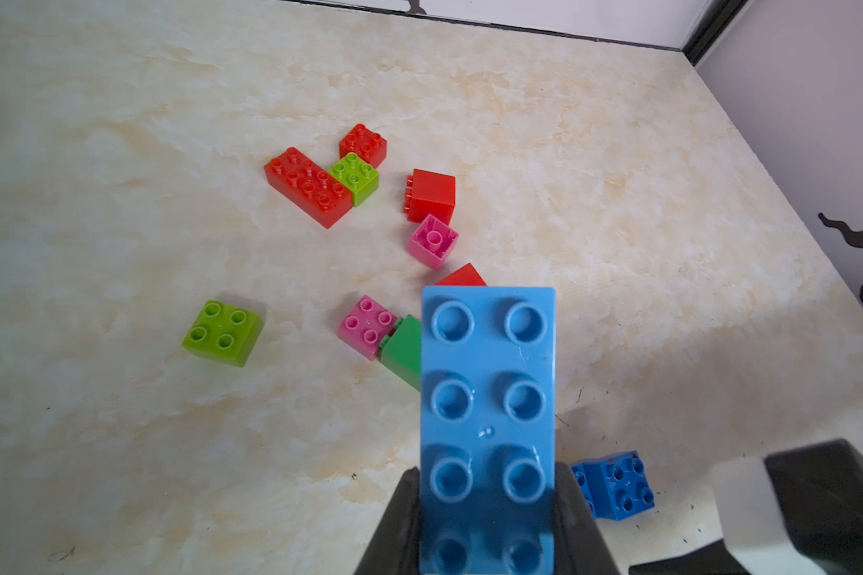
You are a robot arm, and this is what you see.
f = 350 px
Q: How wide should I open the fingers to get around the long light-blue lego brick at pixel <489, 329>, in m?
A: 0.031
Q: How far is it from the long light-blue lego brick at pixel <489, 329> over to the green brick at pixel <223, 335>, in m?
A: 0.215
